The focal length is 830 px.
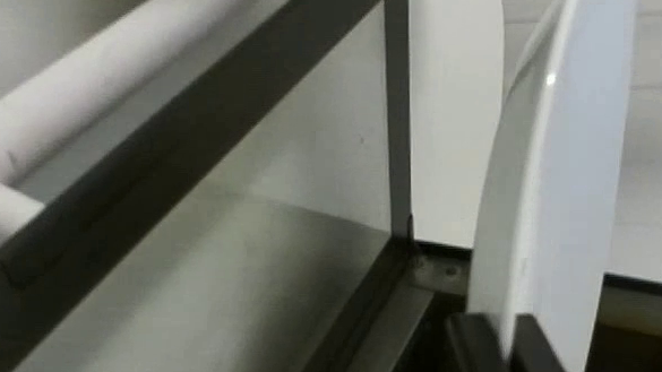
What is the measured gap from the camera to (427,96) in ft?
1.70

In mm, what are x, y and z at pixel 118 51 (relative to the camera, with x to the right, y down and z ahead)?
(-63, -40, 253)

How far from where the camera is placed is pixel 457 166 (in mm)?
567

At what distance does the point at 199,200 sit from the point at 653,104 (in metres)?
0.76

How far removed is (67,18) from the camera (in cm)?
26.0

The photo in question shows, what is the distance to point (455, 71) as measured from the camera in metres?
0.55

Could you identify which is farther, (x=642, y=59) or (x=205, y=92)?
(x=642, y=59)

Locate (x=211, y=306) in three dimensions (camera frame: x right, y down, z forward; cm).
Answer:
(-4.8, 4.9, 33.0)

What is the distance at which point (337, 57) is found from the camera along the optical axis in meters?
0.36

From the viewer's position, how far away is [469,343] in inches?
5.86

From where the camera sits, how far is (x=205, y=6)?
28.3cm

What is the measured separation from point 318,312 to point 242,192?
7.9 cm

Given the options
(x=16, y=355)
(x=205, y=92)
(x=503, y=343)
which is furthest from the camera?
(x=205, y=92)

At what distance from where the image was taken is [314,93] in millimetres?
381

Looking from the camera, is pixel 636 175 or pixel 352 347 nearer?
pixel 352 347

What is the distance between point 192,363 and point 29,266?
14.5 centimetres

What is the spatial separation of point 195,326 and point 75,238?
131 mm

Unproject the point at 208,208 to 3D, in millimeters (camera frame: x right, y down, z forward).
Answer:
(-48, 9, 328)

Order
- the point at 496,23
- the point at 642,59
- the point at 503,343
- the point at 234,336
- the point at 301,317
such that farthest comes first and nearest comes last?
the point at 642,59
the point at 496,23
the point at 301,317
the point at 234,336
the point at 503,343

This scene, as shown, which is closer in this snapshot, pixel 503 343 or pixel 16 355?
pixel 503 343

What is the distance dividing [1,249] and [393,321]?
0.25 meters

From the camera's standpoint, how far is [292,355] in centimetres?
37.1

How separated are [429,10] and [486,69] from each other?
0.11 metres
